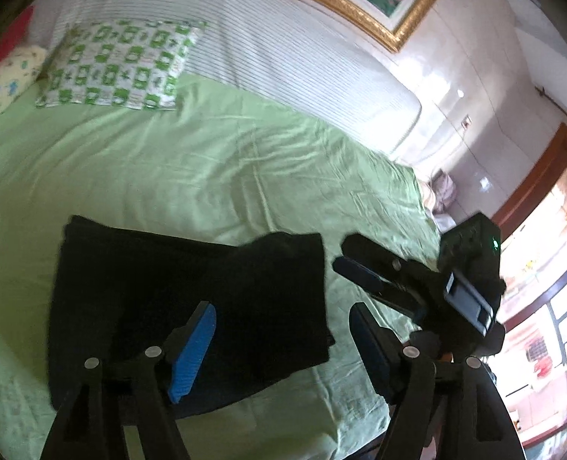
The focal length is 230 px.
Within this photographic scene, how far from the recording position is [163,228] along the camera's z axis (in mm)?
253

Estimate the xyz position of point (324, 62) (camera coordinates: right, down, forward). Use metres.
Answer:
(0.117, -0.475, 0.526)

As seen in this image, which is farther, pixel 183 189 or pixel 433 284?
pixel 183 189

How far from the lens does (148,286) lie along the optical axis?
0.582 ft

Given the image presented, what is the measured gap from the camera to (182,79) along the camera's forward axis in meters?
0.412

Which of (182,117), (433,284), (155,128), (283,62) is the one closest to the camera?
(433,284)

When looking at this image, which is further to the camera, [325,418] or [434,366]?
[325,418]

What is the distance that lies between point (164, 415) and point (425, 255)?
580mm

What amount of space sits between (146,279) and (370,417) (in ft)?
0.902

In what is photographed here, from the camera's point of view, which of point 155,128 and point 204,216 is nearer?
point 204,216

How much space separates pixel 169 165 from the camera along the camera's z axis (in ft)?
1.052

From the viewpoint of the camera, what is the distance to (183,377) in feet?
0.219

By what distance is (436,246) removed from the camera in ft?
1.772

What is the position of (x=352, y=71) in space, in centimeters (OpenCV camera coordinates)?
(21.0, -49.0, 57.2)

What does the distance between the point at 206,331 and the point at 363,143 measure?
811 mm

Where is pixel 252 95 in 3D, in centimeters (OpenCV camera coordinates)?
(-7.8, -34.4, 51.9)

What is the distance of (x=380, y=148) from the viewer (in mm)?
791

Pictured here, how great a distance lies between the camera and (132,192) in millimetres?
257

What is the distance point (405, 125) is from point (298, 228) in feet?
2.463

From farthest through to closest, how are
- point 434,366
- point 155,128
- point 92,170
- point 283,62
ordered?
point 283,62
point 155,128
point 92,170
point 434,366

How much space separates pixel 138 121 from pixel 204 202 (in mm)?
236

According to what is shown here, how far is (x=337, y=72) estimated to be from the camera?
55.8 cm

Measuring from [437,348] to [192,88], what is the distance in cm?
60.7
